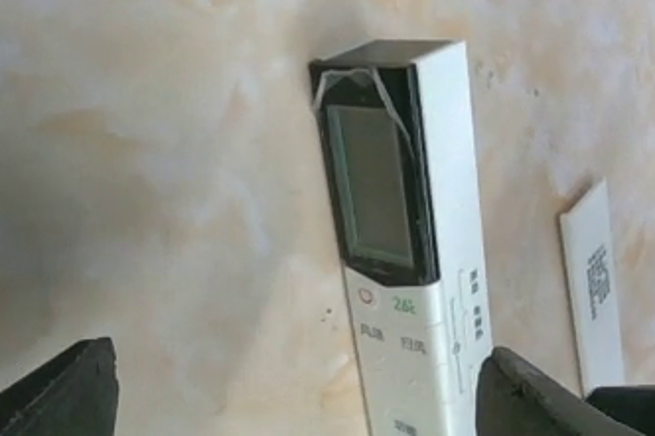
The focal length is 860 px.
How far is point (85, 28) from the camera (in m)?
0.15
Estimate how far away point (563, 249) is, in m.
0.30
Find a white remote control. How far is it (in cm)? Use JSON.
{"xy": [393, 89], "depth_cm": 17.9}
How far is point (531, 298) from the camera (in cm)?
29.2
